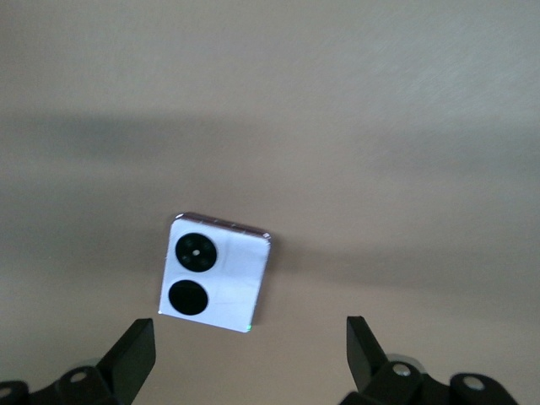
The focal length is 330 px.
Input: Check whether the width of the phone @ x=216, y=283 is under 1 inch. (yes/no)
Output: no
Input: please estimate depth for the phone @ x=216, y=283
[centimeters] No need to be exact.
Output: 25 centimeters
